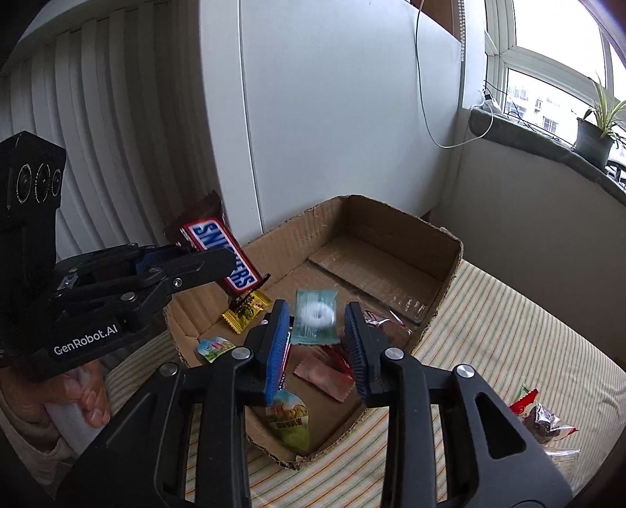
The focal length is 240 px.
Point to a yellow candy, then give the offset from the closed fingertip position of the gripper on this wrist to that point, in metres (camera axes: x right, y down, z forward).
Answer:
[247,310], offset (-0.066, 0.025, 0.091)

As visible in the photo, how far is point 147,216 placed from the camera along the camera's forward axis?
0.906 feet

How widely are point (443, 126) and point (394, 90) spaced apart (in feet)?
0.86

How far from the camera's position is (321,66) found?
0.680 feet

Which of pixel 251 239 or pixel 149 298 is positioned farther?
pixel 251 239

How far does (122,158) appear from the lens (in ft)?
0.70

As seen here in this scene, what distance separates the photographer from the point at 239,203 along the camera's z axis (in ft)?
0.73

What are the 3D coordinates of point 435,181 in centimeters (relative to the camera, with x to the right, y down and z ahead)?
(32.9, -17.9, 57.9)

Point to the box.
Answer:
(446,273)

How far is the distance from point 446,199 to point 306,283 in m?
0.61

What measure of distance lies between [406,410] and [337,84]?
298mm

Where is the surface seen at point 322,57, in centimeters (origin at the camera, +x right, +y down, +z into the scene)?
(0.8, -20.5, 20.1)

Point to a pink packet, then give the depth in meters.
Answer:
(327, 373), 0.176 meters

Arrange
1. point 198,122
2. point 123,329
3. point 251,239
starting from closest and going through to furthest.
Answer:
1. point 123,329
2. point 198,122
3. point 251,239

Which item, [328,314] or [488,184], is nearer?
[328,314]

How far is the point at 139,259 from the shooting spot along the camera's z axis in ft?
0.28

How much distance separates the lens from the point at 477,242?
0.62 metres

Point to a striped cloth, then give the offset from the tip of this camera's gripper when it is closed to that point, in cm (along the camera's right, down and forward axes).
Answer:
[509, 351], offset (20.6, 7.5, 4.5)

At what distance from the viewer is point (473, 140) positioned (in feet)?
1.65

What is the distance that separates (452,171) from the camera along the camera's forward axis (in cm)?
60.6

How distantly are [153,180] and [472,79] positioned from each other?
0.84m

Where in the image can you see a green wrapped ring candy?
(316, 317)
